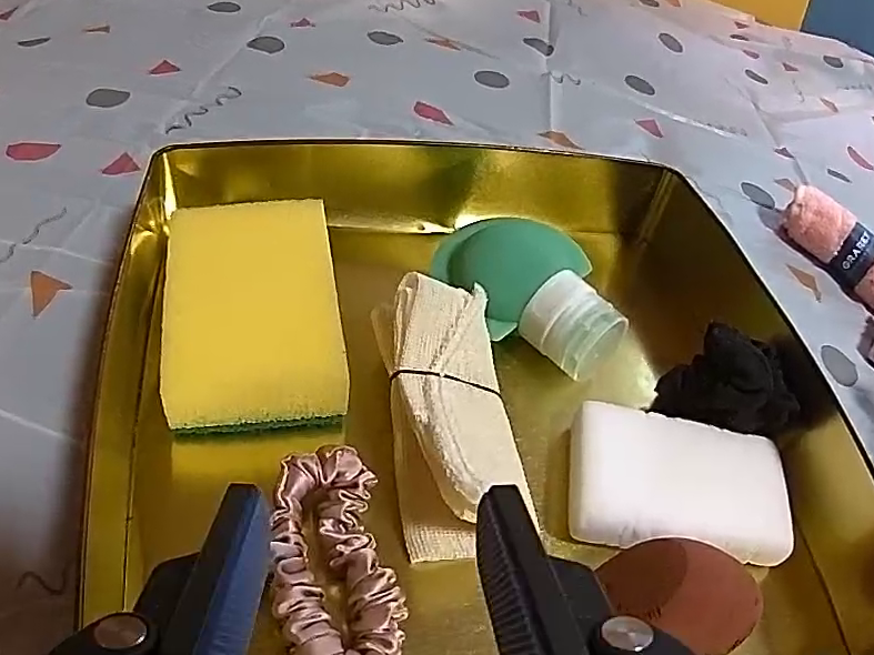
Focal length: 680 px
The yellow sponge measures 68 mm across.
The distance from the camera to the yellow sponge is 254 mm.
